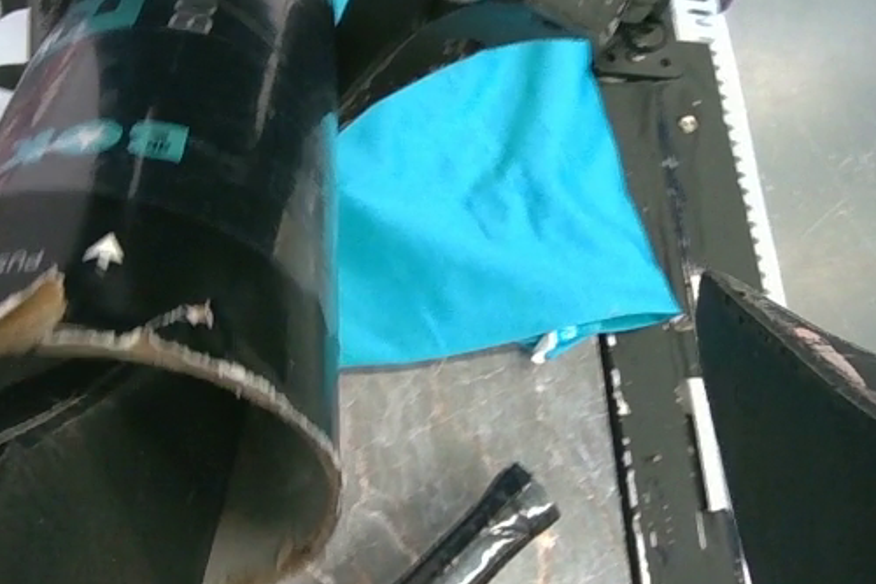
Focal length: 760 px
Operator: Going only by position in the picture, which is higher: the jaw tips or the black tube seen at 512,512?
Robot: the jaw tips
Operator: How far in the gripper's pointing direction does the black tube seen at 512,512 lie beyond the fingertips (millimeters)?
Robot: 17 mm
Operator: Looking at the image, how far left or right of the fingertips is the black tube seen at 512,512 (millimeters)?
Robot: 13 mm right
